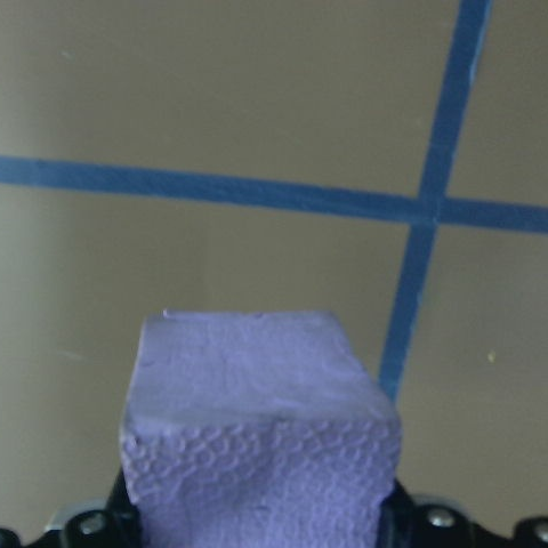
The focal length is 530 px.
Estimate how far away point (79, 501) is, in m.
0.24
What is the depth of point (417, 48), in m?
0.17
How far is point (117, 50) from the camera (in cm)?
17.6
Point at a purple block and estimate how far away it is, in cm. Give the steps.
Pixel: (260, 438)
Edges: (121, 429), (400, 429)
Size in the image = 400 - 121 = 279 px
True size ≈ 5.7 cm
Depth = focal length * true size / size in the image = 530 * 5.7 / 279 = 10.8 cm
